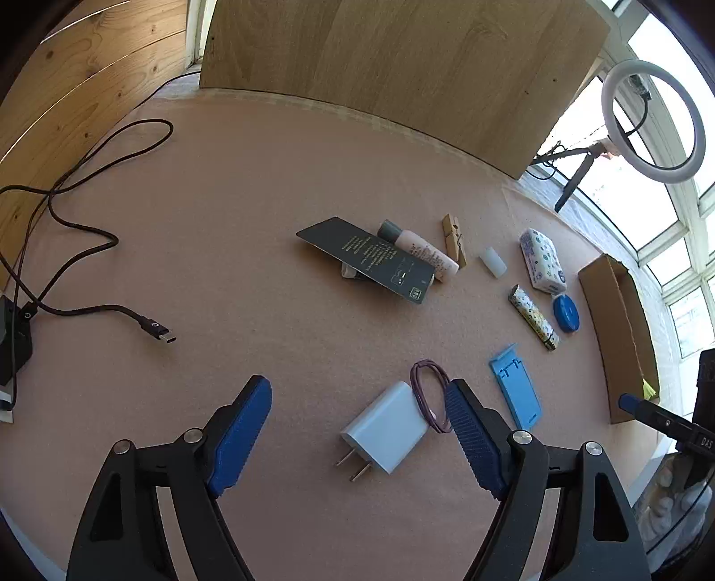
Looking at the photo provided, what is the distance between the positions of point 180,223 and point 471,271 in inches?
10.13

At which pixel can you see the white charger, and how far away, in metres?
(388, 429), 0.140 metres

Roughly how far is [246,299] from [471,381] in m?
0.174

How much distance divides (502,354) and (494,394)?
3.4 cm

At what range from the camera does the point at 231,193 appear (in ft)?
0.649

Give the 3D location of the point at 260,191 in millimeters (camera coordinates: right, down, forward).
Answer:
(-83, -96, 208)

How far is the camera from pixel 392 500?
0.467 ft

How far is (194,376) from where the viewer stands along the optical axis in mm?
138

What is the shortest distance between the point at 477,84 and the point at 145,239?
0.443 metres

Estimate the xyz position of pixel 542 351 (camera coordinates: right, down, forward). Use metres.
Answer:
(0.192, 0.049, 0.239)

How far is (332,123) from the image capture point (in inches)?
11.37

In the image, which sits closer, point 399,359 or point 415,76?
point 399,359

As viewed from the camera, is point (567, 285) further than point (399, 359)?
Yes

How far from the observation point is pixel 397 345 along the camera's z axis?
189 mm

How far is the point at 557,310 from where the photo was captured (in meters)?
0.270

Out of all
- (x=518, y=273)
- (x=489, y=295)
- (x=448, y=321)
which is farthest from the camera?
(x=518, y=273)

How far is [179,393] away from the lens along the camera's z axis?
130 millimetres

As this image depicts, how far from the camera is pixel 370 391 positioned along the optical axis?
0.556 feet

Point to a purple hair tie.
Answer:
(431,396)
